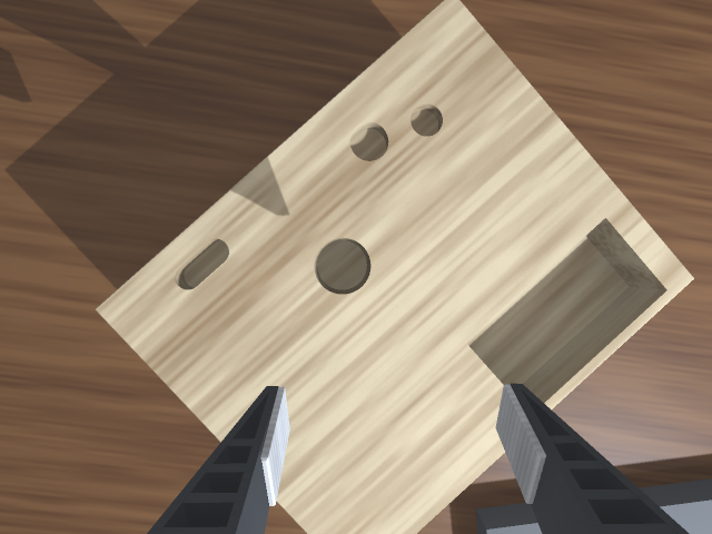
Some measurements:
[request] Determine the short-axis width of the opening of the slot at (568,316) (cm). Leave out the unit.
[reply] 5
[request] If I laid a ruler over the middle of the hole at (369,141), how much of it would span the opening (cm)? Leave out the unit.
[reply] 2
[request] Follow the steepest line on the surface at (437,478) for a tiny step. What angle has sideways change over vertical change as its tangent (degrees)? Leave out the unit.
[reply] 90
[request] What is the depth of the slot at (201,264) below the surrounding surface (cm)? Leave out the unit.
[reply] 1
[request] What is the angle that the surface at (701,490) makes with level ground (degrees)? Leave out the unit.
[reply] 90
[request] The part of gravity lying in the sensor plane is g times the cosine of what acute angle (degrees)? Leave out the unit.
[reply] 87
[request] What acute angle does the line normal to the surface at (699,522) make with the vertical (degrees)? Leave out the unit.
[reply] 0
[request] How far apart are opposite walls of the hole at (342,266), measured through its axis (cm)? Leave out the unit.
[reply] 3
